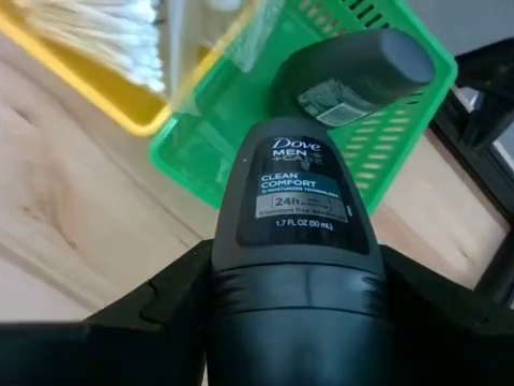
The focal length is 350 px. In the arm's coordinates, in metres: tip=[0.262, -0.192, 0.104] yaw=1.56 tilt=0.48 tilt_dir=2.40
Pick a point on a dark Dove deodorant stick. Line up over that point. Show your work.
Dark Dove deodorant stick: pixel (292, 229)
Where the gripper would land: (291, 253)
Error right in the picture ≈ -0.012 m
Error up in the picture ≈ 0.011 m
Picture right, in the arm's axes = (cos(yaw), sin(yaw)) = (cos(1.56), sin(1.56)) = (0.011, 1.000)
Picture up, in the arm's axes = (-sin(yaw), cos(yaw)) = (-1.000, 0.011)
Move = error right × picture right + error up × picture up = -0.012 × (0.011, 1.000) + 0.011 × (-1.000, 0.011) = (-0.011, -0.012) m
Target = tip + move = (0.262, -0.192) + (-0.011, -0.012) = (0.251, -0.204) m
Length of the move = √((-0.011)² + (-0.012)²) = 0.016 m
Lined up before the move (within 0.02 m)? 0.016 < 0.02, so yes
